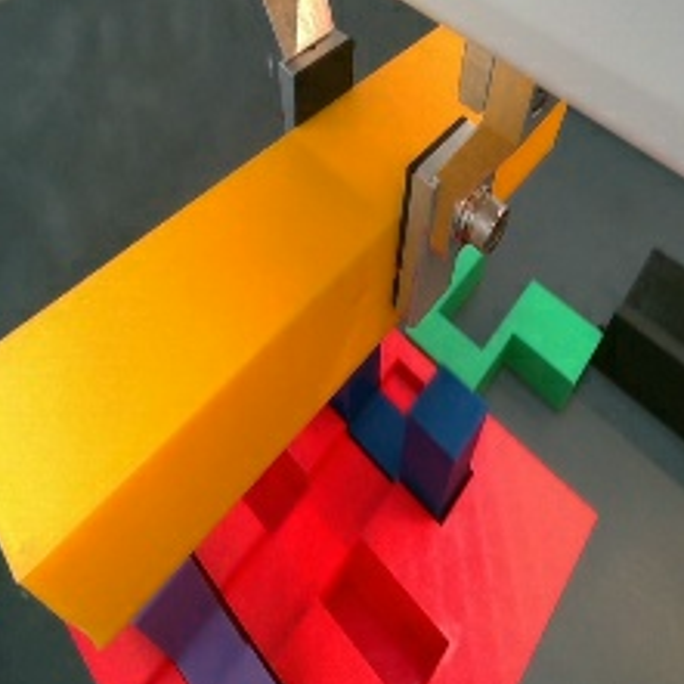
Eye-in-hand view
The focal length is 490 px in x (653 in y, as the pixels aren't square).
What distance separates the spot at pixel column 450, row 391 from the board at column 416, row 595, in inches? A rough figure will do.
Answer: 3 in
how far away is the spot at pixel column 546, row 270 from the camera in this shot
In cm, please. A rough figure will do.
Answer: 43 cm
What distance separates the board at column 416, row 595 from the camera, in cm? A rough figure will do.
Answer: 26 cm
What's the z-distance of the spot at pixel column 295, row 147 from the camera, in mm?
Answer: 143 mm
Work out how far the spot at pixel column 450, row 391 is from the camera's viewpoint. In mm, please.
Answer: 247 mm
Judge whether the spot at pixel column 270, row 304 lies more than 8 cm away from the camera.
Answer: yes
